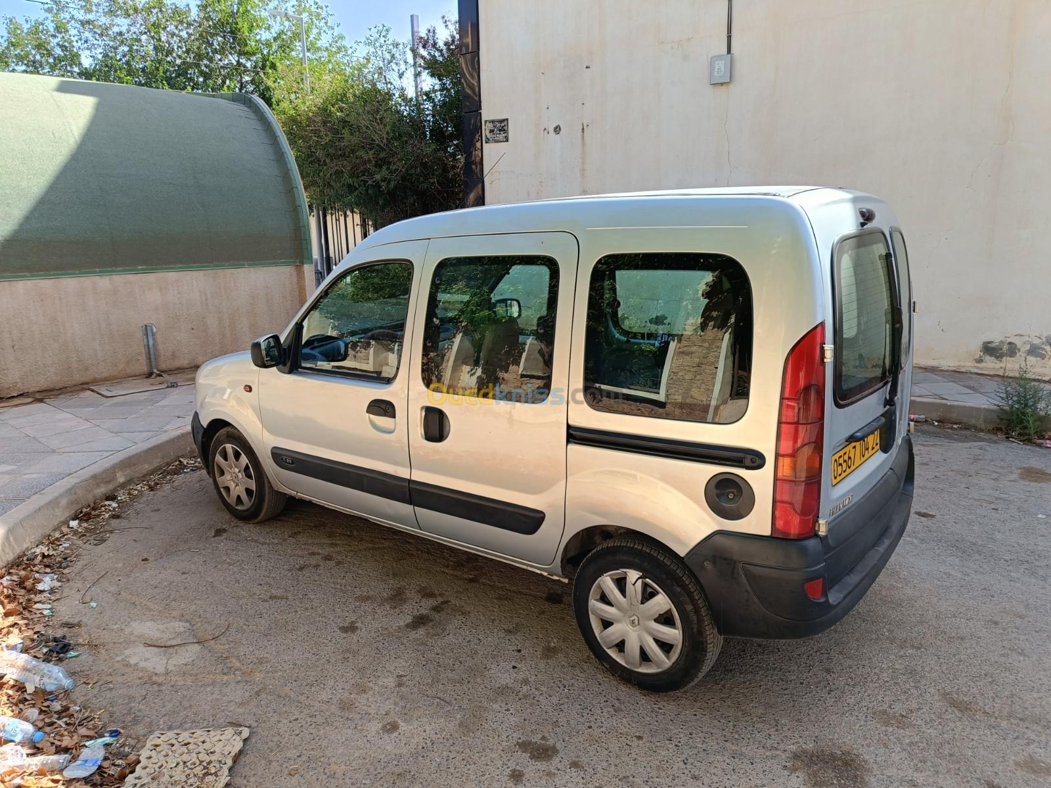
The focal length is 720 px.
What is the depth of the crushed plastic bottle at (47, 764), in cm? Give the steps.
Edge pixels: (24, 765), (69, 761)
True size ≈ 16.2 cm
Size in pixels = √((69 - 24)² + (765 - 761)²) = 45 px
Depth = focal length · true size / size in pixels = 720 · 16.2 / 45 = 259.2 cm
